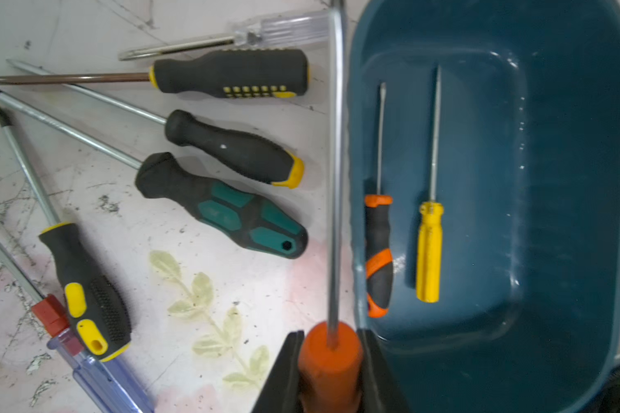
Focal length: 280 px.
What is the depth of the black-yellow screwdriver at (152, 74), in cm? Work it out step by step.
True size ≈ 17.7 cm
Edge pixels: (14, 75), (308, 73)
Apparent size = √((308 − 14)² + (75 − 73)²) = 294 px
Distance = focal length × true size ÷ apparent size = 280 × 17.7 ÷ 294 = 16.9 cm
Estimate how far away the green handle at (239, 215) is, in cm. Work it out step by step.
True size ≈ 10.6 cm
Edge pixels: (141, 166), (305, 248)
Apparent size = √((305 − 141)² + (248 − 166)²) = 183 px
Distance = focal length × true size ÷ apparent size = 280 × 10.6 ÷ 183 = 16.2 cm
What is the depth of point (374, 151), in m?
0.199
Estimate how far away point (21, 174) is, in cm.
17.4
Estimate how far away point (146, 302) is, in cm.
19.2
